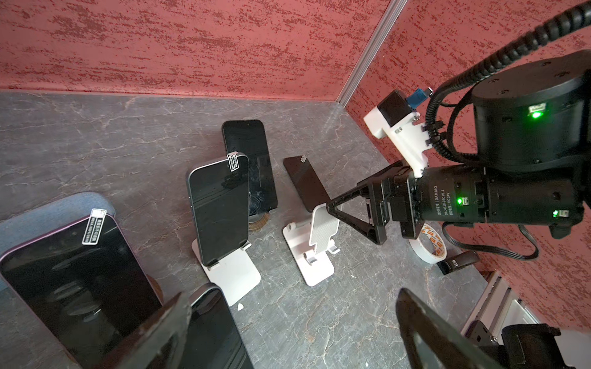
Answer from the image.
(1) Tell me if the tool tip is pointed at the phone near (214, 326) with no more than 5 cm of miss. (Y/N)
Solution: N
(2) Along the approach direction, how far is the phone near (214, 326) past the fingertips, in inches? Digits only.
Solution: 1.5
